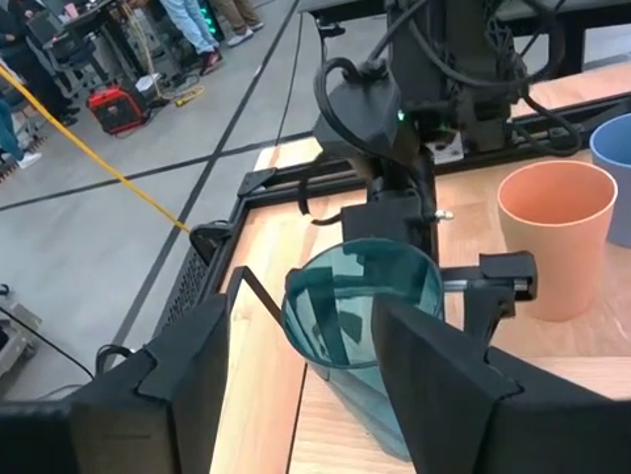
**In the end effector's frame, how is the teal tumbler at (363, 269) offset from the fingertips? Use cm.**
right: 5.2, down: 5.2, forward: 14.9

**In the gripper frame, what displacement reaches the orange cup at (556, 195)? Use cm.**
right: 24.5, down: 3.2, forward: 26.4

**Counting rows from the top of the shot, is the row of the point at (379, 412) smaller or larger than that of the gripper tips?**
Larger

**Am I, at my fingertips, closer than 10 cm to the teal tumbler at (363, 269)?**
No

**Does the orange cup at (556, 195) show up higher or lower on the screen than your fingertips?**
Higher

